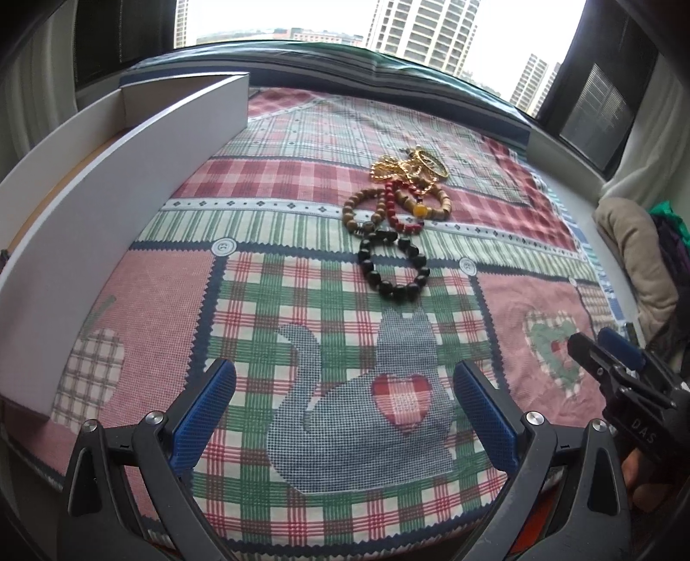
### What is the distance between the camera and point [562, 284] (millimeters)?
Around 292 mm.

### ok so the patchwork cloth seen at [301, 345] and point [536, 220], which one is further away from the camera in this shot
Point [536, 220].

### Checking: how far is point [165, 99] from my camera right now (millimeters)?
Around 298 mm.

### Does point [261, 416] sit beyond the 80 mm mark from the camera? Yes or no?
Yes.

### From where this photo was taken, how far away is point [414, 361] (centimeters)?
Around 19.1 cm.

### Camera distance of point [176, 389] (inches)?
Around 5.6 in.

